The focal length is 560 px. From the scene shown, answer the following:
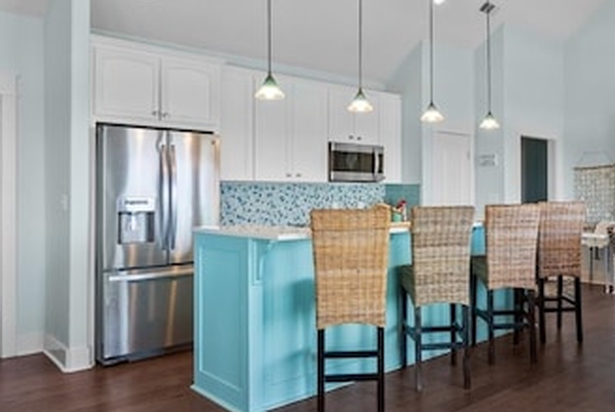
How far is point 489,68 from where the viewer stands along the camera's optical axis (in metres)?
6.45

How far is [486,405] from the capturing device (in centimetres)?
305

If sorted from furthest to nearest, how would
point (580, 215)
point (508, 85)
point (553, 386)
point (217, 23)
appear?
point (508, 85) → point (217, 23) → point (580, 215) → point (553, 386)

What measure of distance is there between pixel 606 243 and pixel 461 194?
1781mm

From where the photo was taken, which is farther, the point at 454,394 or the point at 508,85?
the point at 508,85

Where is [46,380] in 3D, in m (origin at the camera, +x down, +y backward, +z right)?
(1.12, -4.08, -1.62)

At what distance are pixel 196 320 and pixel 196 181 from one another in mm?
1338

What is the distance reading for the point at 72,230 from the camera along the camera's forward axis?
4249 mm

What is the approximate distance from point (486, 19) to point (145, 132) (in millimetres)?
3925

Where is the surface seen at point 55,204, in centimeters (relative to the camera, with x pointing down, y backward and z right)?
(-2, -459, -179)

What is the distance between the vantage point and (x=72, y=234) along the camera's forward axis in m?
4.25

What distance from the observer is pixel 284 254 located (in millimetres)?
3264

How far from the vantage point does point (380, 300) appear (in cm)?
298

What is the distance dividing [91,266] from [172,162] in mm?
919

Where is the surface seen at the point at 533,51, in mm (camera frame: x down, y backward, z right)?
(-1940, -6624, 2830)

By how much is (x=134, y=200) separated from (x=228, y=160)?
1.07 metres

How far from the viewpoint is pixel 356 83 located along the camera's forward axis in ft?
20.6

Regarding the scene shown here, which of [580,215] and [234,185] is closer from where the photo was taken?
[580,215]

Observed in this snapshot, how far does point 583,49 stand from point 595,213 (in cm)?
214

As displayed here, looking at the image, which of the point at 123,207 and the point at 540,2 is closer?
the point at 123,207

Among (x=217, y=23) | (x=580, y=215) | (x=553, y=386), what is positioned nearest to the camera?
(x=553, y=386)

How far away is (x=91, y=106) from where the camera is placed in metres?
4.40

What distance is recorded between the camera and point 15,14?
472 centimetres
